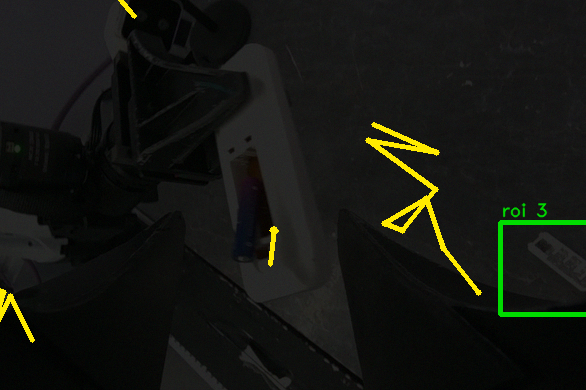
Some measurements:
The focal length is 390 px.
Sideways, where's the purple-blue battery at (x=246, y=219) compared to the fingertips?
Left: 6 millimeters.
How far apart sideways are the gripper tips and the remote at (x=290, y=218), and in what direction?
Right: 14 millimeters.
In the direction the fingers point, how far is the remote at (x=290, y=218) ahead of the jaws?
16 millimeters.
